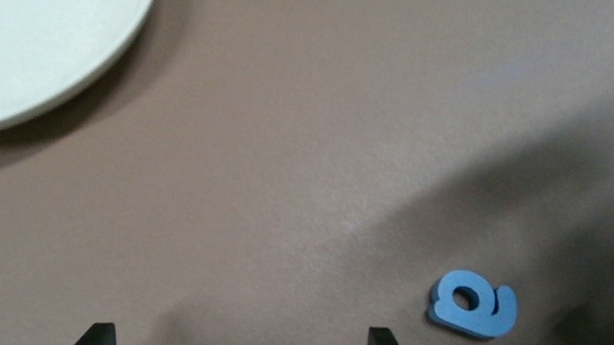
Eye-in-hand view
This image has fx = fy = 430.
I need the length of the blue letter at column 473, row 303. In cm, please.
3.5 cm.
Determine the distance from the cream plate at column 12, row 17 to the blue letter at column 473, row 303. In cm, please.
26.6 cm.
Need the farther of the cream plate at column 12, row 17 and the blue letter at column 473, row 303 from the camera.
The cream plate.
